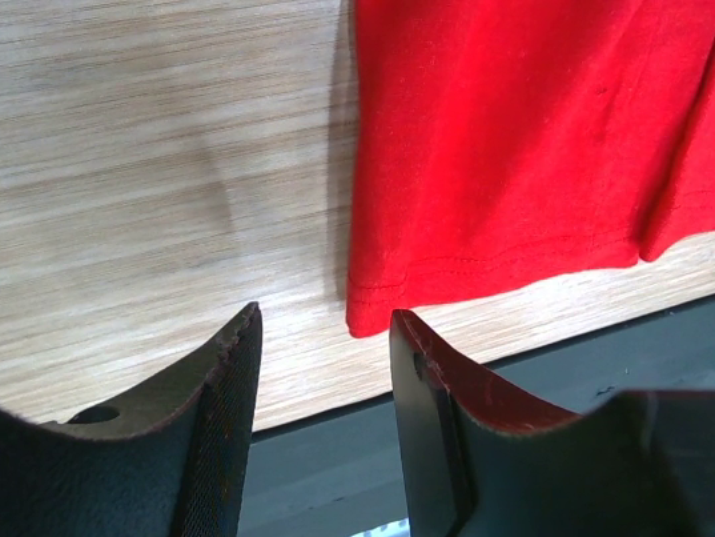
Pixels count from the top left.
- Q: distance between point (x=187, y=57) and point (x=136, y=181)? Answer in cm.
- Approximately 3.6 cm
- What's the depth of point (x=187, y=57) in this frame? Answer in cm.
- Approximately 12.3 cm
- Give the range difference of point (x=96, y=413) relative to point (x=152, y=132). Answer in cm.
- Approximately -5.5 cm
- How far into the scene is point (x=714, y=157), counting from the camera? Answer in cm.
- Approximately 19.4 cm
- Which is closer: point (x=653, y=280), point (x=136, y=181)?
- Point (x=136, y=181)
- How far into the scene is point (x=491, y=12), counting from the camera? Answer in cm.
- Approximately 13.7 cm
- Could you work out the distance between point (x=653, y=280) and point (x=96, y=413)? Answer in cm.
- Approximately 24.3 cm
